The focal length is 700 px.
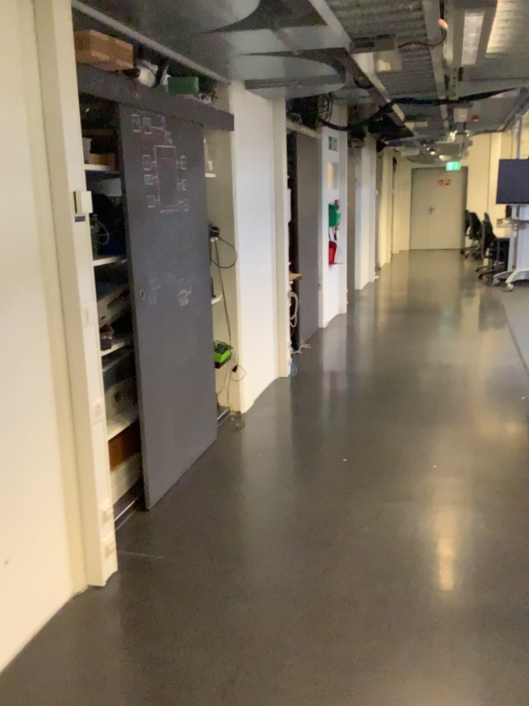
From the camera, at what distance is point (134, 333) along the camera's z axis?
3.24m

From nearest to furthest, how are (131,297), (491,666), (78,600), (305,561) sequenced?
(491,666), (78,600), (305,561), (131,297)

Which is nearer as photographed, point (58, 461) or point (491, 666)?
point (491, 666)

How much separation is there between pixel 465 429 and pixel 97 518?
2548mm

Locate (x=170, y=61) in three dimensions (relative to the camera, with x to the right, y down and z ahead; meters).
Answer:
(-0.46, -1.43, 3.44)

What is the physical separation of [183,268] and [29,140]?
150 cm

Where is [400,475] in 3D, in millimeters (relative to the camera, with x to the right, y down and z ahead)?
(731, 658, 3750)

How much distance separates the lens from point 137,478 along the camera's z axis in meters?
3.54

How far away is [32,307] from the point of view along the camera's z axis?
2391 mm

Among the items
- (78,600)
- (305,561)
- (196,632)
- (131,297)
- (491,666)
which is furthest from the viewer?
(131,297)

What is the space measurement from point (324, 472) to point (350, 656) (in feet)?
5.17

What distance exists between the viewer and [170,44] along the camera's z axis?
315 centimetres

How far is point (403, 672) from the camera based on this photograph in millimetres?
2207

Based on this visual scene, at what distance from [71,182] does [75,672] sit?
165cm

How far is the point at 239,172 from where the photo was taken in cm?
460

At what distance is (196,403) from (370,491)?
1130mm

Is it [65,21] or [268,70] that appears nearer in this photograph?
[65,21]

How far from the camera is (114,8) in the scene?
2567 millimetres

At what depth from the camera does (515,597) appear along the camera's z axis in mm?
2601

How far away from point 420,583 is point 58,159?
207cm

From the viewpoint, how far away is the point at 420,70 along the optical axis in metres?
3.60

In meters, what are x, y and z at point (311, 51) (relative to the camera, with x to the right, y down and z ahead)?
(0.23, -1.48, 3.43)

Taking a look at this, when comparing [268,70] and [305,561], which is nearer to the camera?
[305,561]
